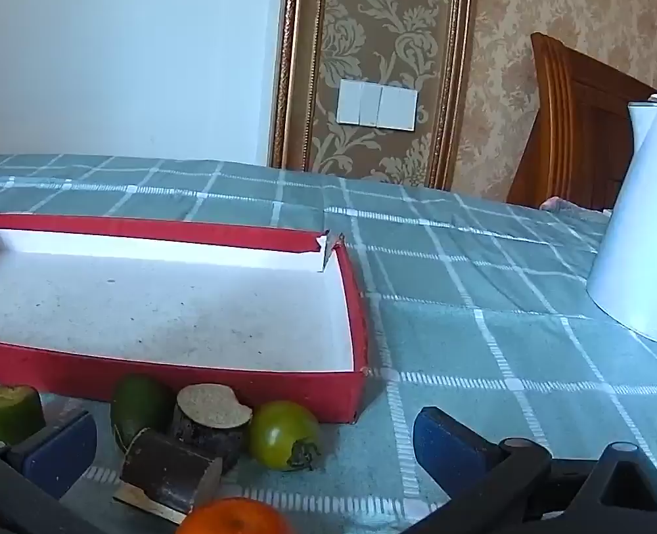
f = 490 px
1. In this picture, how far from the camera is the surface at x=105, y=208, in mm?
507 mm
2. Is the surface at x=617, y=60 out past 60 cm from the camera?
yes
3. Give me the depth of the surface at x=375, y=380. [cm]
30.1 cm
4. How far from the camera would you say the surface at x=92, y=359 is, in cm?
22.0 cm
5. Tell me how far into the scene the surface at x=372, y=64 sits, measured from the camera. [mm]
937 mm
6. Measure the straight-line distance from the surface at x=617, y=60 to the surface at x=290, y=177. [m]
1.168 m
